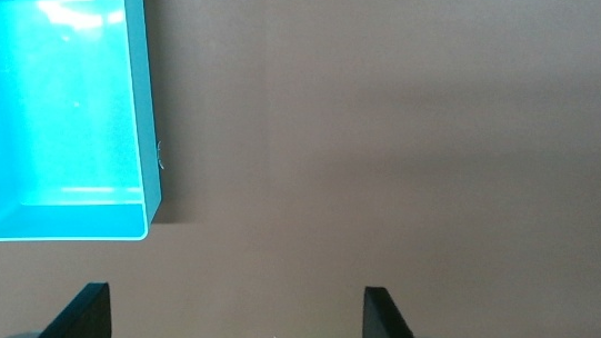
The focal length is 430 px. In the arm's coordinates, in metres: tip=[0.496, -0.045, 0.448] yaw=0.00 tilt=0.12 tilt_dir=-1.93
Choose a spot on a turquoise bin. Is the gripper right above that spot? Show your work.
Turquoise bin: pixel (138, 99)
Spot straight below the gripper: (271, 127)
Error right in the image ~ -0.168 m
Error up in the image ~ 0.046 m
Image right, in the arm's axes = (cos(yaw), sin(yaw)) = (cos(0.00), sin(0.00)) = (1.000, 0.000)
Image up, in the arm's axes = (-sin(yaw), cos(yaw)) = (0.000, 1.000)
Move = error right * image right + error up * image up = -0.168 * (1.000, 0.000) + 0.046 * (0.000, 1.000) = (-0.168, 0.046) m
New position = tip + move = (0.496, -0.045) + (-0.168, 0.046) = (0.328, 0.001) m
Distance to move = sqrt((-0.168)**2 + 0.046**2) = 0.174 m
Lined up (within 0.02 m)? 0.174 >= 0.02, so no
